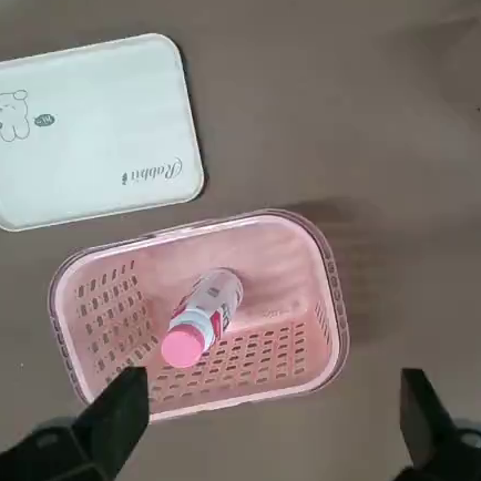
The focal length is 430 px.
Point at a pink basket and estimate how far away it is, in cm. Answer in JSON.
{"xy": [114, 295], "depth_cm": 53.5}
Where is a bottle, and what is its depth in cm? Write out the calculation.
Pixel: (203, 315)
Edges: (179, 303), (222, 333)
Span in the image = sqrt((222 - 179)^2 + (333 - 303)^2) = 52 px
True span ≈ 5.7 cm
Distance = focal length * true span / span in the image = 430 * 5.7 / 52 = 47.1 cm
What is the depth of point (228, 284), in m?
0.55
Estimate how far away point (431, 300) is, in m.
0.61
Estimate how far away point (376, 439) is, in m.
0.65
